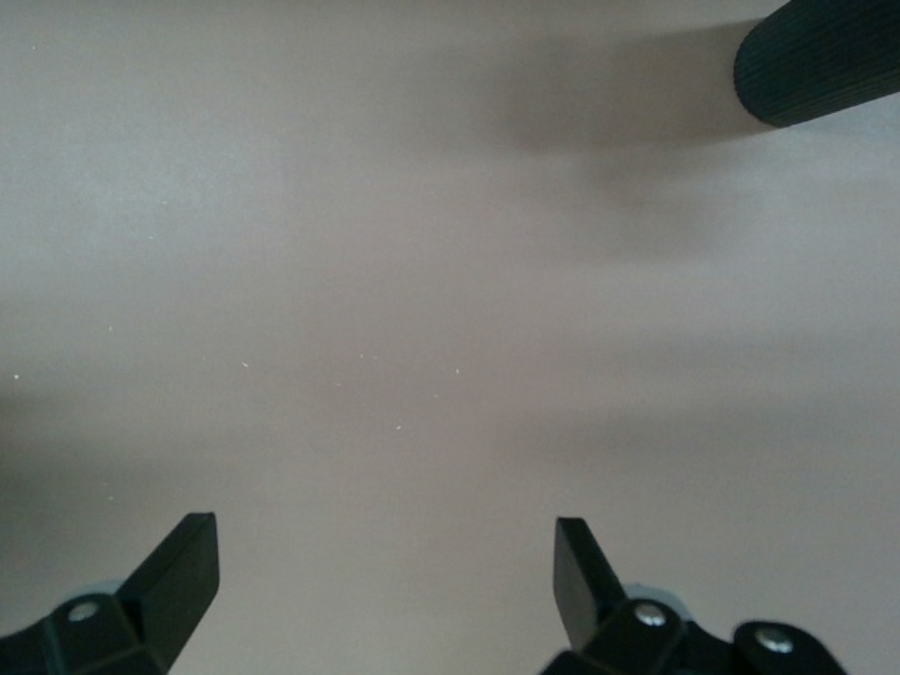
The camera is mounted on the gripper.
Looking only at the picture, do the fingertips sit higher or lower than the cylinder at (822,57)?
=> lower
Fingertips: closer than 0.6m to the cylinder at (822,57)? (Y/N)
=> Y
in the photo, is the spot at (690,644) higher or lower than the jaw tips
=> lower
